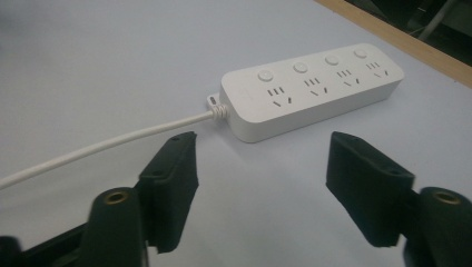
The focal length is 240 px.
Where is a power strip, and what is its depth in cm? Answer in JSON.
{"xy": [279, 96], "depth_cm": 21.9}
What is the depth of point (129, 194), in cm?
6.8
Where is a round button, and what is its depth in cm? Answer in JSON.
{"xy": [301, 68], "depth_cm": 24.2}
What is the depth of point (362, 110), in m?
0.266
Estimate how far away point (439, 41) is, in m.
1.463
